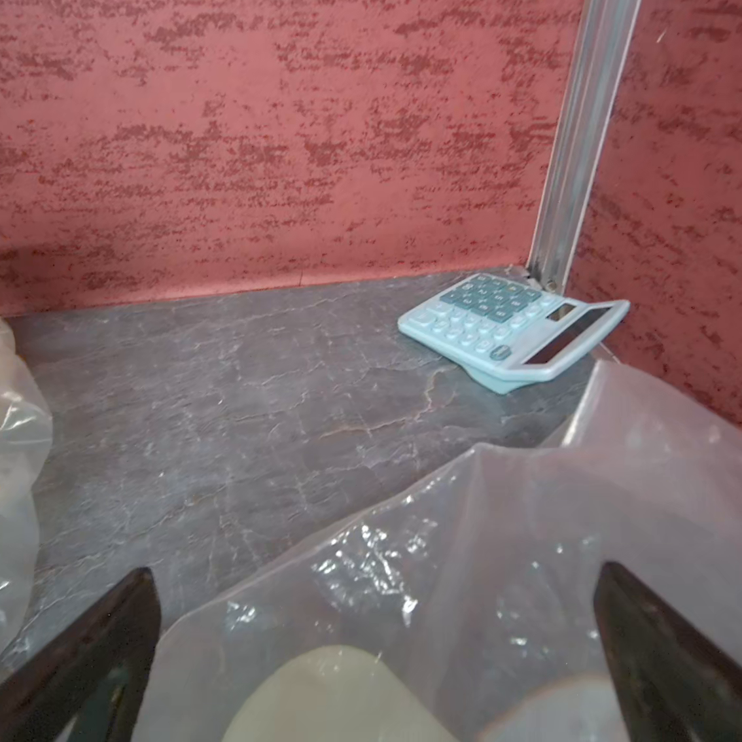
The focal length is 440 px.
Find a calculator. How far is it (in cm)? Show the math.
Location: (512, 331)
Endpoints: (401, 316), (588, 352)
Apparent size = √((588 - 401)² + (352 - 316)²) = 190 px
Real size ≈ 15.1 cm
Depth = focal length · real size / apparent size = 440 · 15.1 / 190 = 35.0 cm
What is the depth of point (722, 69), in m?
0.290
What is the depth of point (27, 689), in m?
0.065
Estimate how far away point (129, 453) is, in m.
0.286
